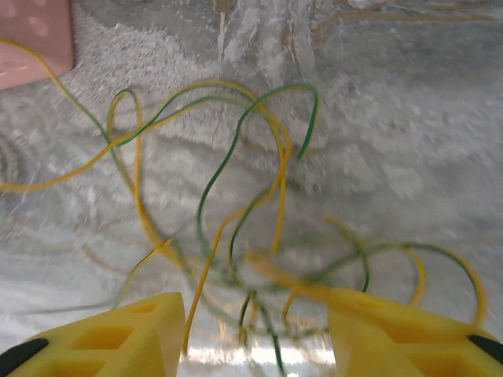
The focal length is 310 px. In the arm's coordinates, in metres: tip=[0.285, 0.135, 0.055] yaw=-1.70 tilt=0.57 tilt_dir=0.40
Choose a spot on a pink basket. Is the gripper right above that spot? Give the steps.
Pink basket: at (37, 23)
Where the gripper would land: (285, 273)
Gap right in the image ≈ -0.108 m
Gap up in the image ≈ 0.116 m
Image right, in the arm's axes = (cos(yaw), sin(yaw)) = (cos(-1.70), sin(-1.70)) = (-0.129, -0.992)
Image up, in the arm's axes = (-sin(yaw), cos(yaw)) = (0.992, -0.129)
Move = gap right * image right + gap up * image up = -0.108 * (-0.129, -0.992) + 0.116 * (0.992, -0.129) = (0.129, 0.092) m
Target = tip + move = (0.285, 0.135) + (0.129, 0.092) = (0.414, 0.227) m
Distance to move = sqrt(0.129^2 + 0.092^2) = 0.158 m
Lined up (within 0.02 m)? 0.158 >= 0.02, so no
